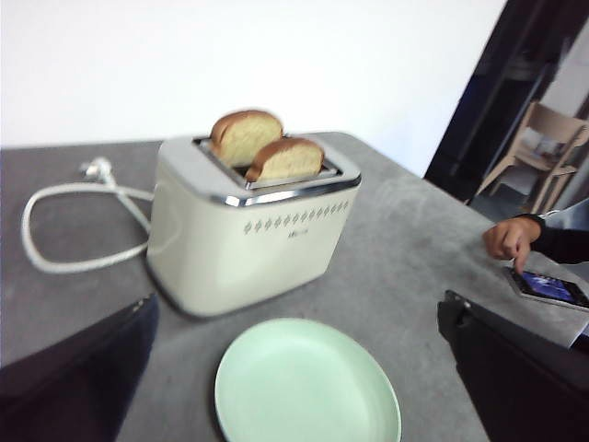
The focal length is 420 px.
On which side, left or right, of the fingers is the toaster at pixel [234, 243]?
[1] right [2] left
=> [2] left
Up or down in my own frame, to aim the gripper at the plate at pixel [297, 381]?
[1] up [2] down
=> [2] down
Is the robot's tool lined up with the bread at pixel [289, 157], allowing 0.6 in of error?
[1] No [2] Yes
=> [1] No
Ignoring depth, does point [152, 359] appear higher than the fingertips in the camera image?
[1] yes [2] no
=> [2] no
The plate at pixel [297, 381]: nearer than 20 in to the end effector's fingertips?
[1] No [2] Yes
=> [2] Yes
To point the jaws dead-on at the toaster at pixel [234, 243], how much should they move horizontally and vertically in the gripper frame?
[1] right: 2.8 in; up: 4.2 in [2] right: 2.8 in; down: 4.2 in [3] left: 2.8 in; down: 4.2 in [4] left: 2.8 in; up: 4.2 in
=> [3] left: 2.8 in; down: 4.2 in
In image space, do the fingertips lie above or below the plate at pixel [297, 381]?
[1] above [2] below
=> [1] above
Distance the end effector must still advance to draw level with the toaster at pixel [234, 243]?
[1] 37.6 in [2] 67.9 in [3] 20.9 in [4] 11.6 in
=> [4] 11.6 in
